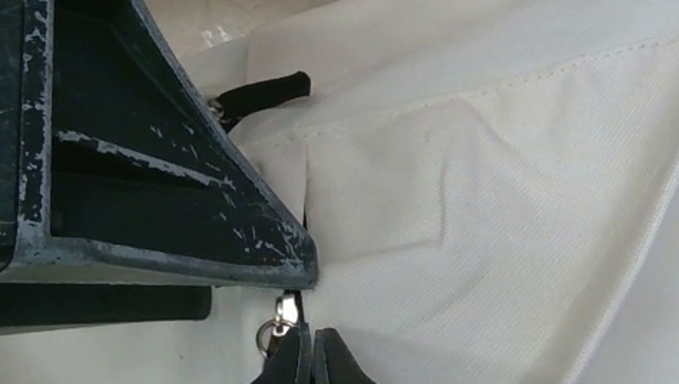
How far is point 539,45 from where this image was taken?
19.6cm

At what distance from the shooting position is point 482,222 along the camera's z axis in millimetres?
177

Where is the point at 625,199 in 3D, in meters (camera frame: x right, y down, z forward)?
(0.077, 0.002, 0.170)

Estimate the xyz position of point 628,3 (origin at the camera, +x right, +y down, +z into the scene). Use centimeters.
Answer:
(8.9, -5.8, 19.3)

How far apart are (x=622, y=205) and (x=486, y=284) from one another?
0.139 feet

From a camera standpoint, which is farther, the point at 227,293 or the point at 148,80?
the point at 227,293

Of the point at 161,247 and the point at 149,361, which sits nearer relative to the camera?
the point at 161,247

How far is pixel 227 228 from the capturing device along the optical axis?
0.150 m

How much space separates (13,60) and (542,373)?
141mm

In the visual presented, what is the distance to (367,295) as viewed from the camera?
0.589ft

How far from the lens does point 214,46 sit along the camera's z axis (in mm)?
306

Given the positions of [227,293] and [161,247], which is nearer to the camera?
[161,247]

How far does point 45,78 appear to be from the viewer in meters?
0.113

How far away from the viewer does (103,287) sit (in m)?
0.183

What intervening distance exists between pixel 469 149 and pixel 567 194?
3.1cm

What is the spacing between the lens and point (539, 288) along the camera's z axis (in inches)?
6.61

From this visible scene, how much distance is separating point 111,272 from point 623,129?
5.56 inches

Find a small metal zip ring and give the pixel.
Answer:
(282, 325)
